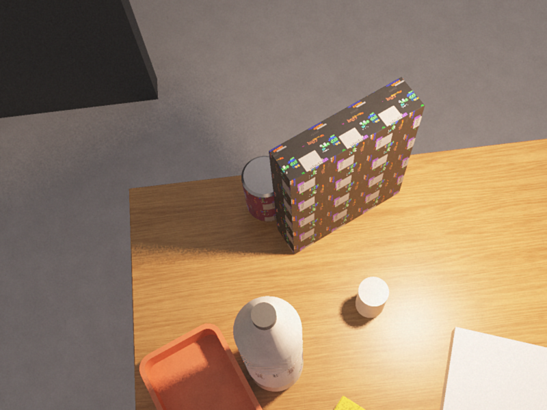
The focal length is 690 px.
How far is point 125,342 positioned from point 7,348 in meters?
0.35

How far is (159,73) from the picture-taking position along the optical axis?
7.834 feet

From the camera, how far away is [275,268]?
3.786ft

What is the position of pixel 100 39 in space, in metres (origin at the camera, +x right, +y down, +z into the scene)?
(-0.508, -0.484, 2.022)

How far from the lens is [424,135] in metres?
2.24

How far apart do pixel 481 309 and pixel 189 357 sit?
0.47 m

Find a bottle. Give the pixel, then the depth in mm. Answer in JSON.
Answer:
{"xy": [270, 342], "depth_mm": 836}

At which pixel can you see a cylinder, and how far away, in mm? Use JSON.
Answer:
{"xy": [371, 296], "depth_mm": 1052}

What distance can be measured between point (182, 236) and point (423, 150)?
1.24 meters

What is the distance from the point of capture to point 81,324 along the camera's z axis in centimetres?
205.0

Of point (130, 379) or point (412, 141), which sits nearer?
point (412, 141)

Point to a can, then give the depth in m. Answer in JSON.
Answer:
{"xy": [259, 188], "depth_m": 1.092}

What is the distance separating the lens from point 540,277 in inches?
44.36

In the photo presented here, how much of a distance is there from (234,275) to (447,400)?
15.26 inches

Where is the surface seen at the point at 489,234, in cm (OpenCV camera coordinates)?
(36.4, 5.0, 116.0)

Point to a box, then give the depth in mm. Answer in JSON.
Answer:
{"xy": [344, 165], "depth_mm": 950}

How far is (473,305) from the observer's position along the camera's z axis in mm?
1114

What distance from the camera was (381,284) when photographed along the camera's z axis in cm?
105.9

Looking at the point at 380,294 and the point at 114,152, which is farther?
the point at 114,152

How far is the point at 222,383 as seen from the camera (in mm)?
1080

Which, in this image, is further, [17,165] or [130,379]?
[17,165]
